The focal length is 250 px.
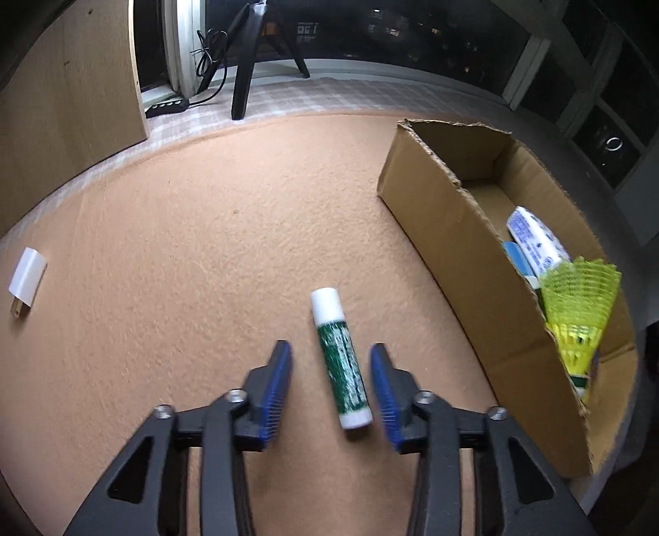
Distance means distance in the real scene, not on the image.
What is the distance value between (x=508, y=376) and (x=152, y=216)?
0.26 metres

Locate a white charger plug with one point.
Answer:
(26, 276)

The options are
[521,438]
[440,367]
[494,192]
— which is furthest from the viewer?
[494,192]

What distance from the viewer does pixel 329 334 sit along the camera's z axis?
0.393ft

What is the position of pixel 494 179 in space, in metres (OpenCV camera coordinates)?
(0.181, -0.114, 0.223)

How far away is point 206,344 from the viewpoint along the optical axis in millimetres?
122

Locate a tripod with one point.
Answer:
[251, 62]

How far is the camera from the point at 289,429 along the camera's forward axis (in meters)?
0.11

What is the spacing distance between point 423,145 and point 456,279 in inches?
3.15

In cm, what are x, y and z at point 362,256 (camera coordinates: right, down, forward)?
(2.0, -1.6, 16.1)

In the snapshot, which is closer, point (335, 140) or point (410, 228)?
point (410, 228)

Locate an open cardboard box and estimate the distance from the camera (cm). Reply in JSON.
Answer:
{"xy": [449, 231], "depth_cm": 13.0}

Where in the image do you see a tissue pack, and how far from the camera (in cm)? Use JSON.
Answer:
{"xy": [531, 243], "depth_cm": 14.8}

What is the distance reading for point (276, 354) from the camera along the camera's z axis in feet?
0.35

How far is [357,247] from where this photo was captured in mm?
163

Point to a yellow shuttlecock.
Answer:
(577, 301)

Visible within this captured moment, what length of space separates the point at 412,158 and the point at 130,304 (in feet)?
0.64

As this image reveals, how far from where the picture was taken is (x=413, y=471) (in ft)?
0.34

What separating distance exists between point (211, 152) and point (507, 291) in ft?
0.82

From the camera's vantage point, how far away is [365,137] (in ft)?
0.75

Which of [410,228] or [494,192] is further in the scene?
[494,192]

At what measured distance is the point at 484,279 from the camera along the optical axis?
4.56 inches
